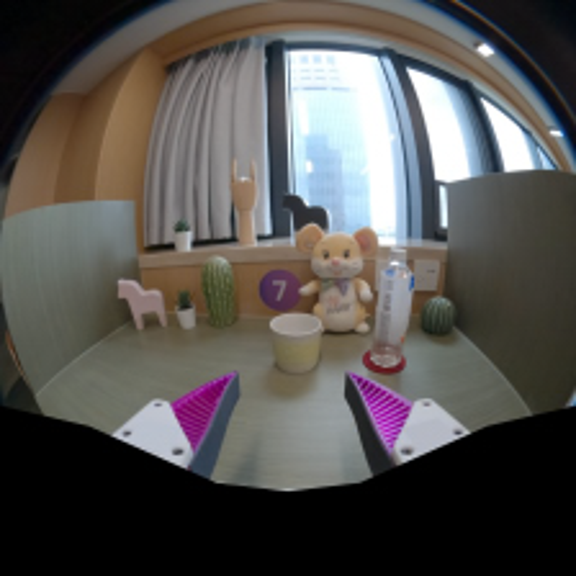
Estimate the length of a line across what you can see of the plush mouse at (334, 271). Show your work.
Real span: about 23.2 cm
Opposite edges: (332, 331), (337, 231)
Span in the image = sqrt((337 - 332)^2 + (331 - 231)^2) = 100 px
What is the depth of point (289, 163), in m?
1.00
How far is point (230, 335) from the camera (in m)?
0.54
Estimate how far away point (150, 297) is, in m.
0.55
